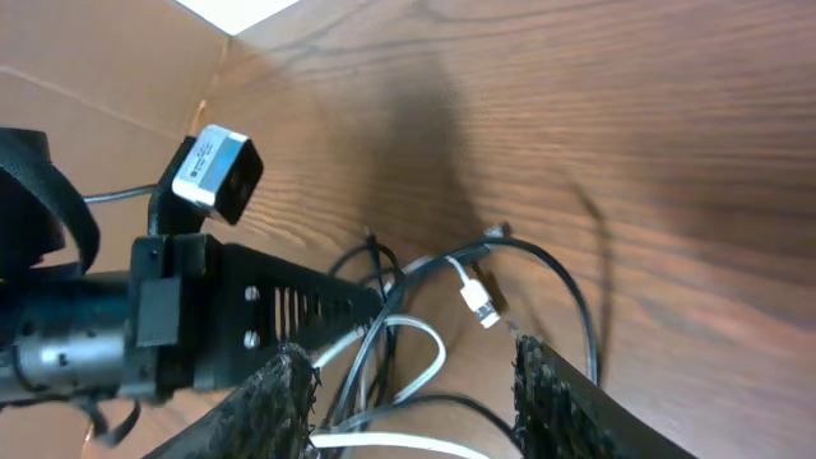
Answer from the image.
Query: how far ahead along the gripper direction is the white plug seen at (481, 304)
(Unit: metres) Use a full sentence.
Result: The approach-axis offset between the TCP and the white plug seen at (481, 304) is 0.14 metres.
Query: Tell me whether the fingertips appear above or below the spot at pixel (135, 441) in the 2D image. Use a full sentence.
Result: The fingertips appear above the spot at pixel (135, 441) in the 2D image.
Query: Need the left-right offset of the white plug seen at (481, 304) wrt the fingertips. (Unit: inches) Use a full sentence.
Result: Relative to the jaws, the side-to-side position of the white plug seen at (481, 304) is 2 inches right.
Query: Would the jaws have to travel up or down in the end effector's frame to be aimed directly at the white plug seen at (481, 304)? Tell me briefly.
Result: Move down.
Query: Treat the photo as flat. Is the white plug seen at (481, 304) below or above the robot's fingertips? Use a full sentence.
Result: The white plug seen at (481, 304) appears above the robot's fingertips in the photo.
